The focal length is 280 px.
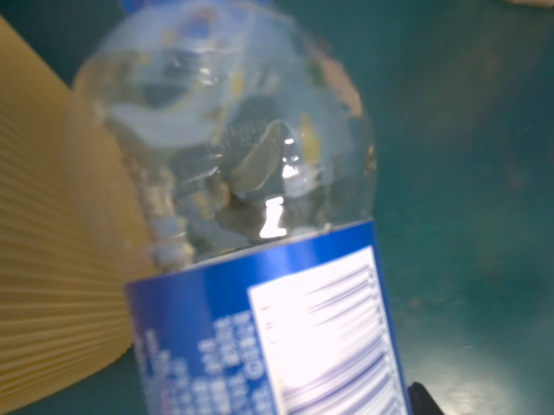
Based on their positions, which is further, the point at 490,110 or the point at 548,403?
the point at 490,110

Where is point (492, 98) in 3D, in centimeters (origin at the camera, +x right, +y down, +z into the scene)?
(19.0, -9.0, 23.6)

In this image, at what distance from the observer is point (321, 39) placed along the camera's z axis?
0.868 ft

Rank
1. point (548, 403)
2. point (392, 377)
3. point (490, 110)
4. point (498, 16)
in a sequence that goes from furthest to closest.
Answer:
point (498, 16), point (490, 110), point (548, 403), point (392, 377)

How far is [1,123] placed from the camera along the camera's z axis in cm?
13.0

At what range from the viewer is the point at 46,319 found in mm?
126

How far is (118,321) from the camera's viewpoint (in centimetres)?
17.2

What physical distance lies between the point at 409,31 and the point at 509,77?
0.10m

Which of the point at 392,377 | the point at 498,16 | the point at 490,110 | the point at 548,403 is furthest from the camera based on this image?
the point at 498,16

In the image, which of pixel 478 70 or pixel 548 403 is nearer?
pixel 548 403

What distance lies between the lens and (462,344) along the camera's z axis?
0.18m

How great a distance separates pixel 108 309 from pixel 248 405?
0.14 metres

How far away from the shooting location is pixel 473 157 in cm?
22.3

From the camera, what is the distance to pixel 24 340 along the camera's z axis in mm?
115

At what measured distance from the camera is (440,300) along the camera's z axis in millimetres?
194

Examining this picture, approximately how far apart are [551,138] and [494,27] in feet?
0.36

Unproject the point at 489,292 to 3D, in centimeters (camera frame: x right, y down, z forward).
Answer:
(16.4, 6.1, 19.2)

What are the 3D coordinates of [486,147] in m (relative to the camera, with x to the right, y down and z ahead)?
(0.179, -0.047, 0.224)

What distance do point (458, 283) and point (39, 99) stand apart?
275 mm

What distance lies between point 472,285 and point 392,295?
0.210 feet

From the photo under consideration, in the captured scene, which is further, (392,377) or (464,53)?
(464,53)

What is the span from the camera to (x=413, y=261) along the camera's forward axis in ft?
0.67

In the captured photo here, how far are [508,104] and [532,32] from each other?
0.252ft
